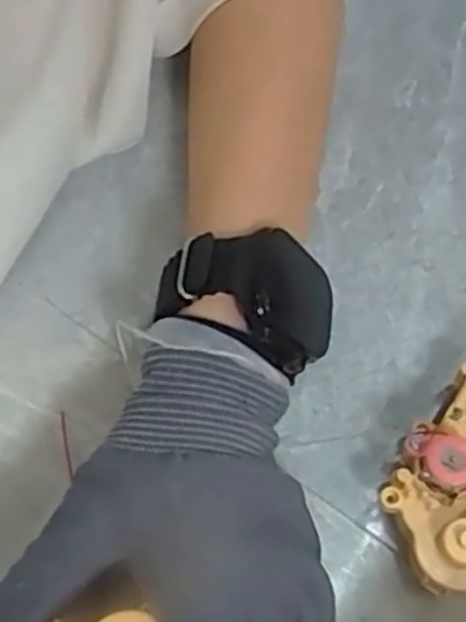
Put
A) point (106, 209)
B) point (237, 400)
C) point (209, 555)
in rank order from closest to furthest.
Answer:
point (209, 555) < point (237, 400) < point (106, 209)

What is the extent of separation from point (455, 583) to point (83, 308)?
18.8cm

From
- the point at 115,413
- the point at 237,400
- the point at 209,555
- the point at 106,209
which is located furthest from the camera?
the point at 106,209

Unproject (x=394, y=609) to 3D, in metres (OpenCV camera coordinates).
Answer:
(0.062, 0.115, 0.283)

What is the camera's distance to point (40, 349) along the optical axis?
334 mm

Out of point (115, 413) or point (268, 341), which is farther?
point (115, 413)

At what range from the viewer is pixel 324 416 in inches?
12.44

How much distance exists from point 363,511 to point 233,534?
7.3 cm

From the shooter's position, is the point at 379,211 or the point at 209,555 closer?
the point at 209,555

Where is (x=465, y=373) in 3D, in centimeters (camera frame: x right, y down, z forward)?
(9.1, 2.5, 29.7)

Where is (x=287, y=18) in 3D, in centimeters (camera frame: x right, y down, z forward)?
(2.2, -11.2, 31.8)

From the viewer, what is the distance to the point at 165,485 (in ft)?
0.804

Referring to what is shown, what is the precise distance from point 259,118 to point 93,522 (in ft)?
0.533

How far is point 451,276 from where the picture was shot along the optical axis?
1.101ft

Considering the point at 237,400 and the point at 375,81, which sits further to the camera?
the point at 375,81

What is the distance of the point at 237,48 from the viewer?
0.328 metres

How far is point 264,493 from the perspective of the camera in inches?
10.44

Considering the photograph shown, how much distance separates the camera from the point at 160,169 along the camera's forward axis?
14.28 inches

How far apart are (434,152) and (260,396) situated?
15.1cm

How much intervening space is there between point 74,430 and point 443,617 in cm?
16.4

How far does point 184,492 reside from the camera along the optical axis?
24.6cm

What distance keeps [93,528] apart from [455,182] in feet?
0.731

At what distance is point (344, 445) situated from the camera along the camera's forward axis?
308 millimetres
